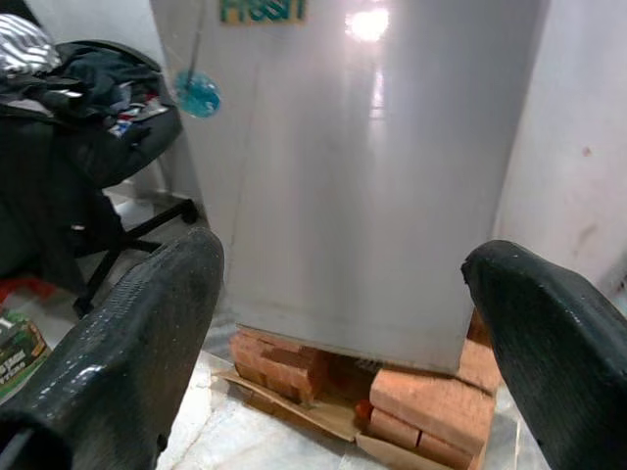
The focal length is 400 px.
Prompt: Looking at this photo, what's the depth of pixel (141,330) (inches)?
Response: I'd estimate 2.5 in.

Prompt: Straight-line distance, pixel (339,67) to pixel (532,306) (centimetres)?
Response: I get 43.9 cm.

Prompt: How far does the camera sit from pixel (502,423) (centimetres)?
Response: Its depth is about 81.8 cm.

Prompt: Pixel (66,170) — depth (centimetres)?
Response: 86.8 cm, roughly.

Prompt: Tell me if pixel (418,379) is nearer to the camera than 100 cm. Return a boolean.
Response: true

